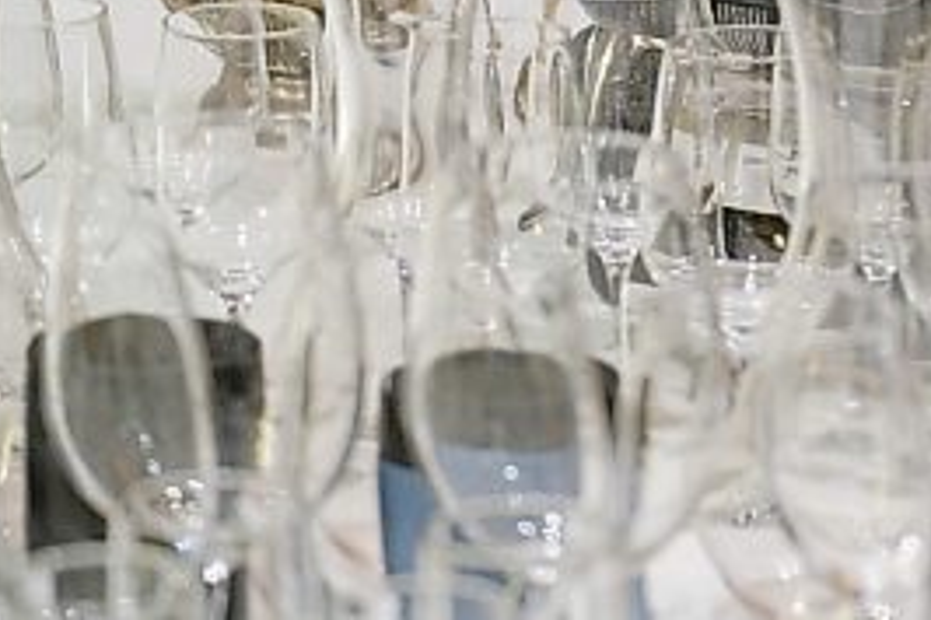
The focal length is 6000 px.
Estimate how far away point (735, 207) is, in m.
1.997
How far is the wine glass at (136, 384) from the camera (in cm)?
173.5
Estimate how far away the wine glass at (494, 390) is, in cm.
171.3
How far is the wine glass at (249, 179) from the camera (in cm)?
196.3
